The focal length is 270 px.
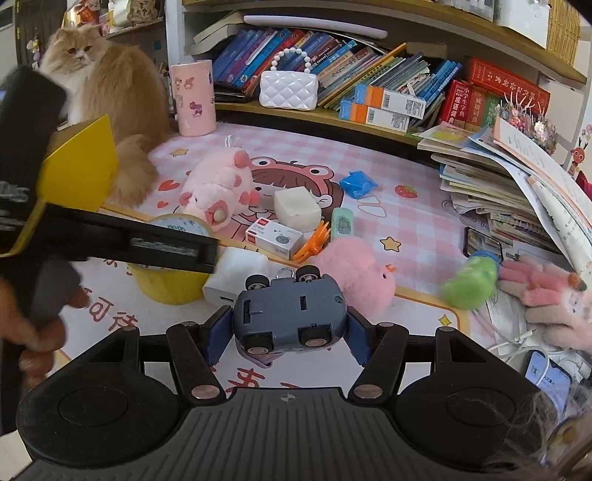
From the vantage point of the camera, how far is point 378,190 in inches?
15.56

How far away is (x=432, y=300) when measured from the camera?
0.25 m

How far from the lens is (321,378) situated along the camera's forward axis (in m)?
0.19

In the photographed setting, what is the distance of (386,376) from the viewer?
0.06m

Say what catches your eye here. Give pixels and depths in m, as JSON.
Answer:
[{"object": "grey toy car", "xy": [291, 315], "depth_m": 0.121}, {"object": "cat", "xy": [110, 88], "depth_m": 0.404}, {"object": "yellow box", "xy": [79, 166], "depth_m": 0.283}, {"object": "pink play mat", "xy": [418, 207], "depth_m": 0.368}]

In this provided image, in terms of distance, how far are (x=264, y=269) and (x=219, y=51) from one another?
2.135 feet

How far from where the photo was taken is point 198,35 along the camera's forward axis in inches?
20.70

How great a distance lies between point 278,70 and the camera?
52.8 cm

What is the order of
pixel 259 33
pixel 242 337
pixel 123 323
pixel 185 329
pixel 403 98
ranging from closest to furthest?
pixel 185 329
pixel 242 337
pixel 123 323
pixel 403 98
pixel 259 33

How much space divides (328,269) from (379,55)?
1.685 feet

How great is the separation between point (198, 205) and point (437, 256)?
27.6 cm

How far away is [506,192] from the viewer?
285 millimetres

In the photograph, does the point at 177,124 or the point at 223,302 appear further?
the point at 177,124

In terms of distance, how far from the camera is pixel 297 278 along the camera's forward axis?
138mm

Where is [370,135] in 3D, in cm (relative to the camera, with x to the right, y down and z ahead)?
(18.3, -23.8, 54.5)

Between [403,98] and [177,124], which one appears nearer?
[403,98]

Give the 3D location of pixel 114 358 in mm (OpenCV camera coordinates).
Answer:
(-54, 36, 70)

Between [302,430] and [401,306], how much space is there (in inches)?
8.88
